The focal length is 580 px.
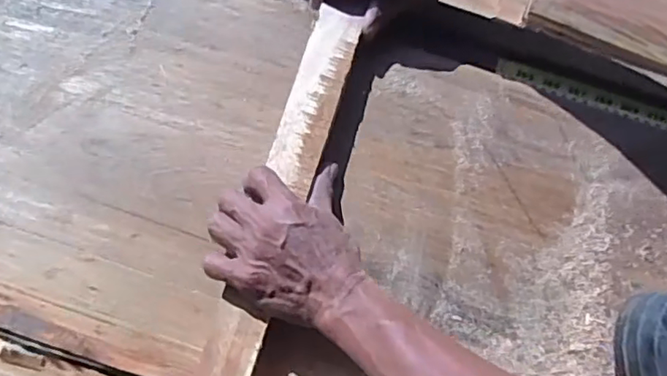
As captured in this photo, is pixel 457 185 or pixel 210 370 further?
pixel 457 185

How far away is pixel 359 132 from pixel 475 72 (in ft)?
0.41

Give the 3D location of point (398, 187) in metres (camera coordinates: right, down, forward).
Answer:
(0.056, 0.000, 0.512)

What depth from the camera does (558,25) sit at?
2.158 feet

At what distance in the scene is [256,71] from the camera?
21.13 inches

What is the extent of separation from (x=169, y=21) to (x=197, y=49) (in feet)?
0.12

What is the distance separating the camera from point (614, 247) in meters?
0.51

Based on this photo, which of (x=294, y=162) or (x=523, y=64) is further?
(x=523, y=64)

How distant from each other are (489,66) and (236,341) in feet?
1.11

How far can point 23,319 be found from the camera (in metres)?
0.46

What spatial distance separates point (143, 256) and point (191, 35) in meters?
0.21

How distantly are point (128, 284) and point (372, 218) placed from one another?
21.4 cm

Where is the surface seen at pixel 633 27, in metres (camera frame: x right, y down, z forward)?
(0.323, -0.171, 0.655)

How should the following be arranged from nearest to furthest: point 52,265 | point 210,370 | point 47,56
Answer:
point 210,370, point 52,265, point 47,56

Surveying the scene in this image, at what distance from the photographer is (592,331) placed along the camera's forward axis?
1.596ft

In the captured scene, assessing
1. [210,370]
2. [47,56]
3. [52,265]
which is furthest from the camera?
[47,56]

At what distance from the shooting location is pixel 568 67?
572 mm

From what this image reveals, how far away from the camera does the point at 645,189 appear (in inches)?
20.72

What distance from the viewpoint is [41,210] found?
1.608 feet

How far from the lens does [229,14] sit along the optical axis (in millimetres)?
552

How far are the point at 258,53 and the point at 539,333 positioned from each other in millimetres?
347

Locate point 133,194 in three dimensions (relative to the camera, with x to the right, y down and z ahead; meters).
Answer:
(-0.172, 0.006, 0.500)

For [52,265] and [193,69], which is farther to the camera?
[193,69]
